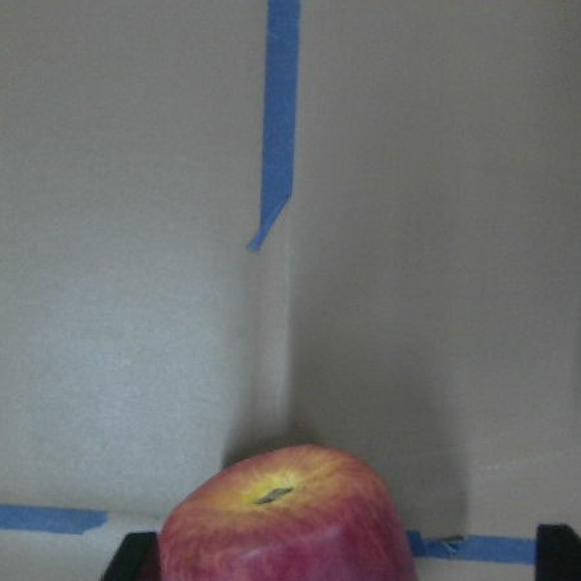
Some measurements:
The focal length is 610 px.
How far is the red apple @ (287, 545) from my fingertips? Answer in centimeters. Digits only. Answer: 1.6
